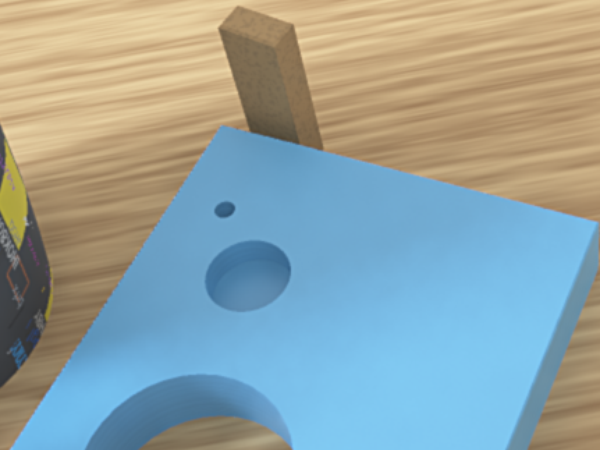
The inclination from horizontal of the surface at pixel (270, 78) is 90°.
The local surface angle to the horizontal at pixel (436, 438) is 0°.
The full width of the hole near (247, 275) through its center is 0.023 m.
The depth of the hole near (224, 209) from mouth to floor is 0.006 m.
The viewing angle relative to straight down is 39°.
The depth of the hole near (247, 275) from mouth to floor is 0.009 m.
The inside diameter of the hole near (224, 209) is 0.006 m.
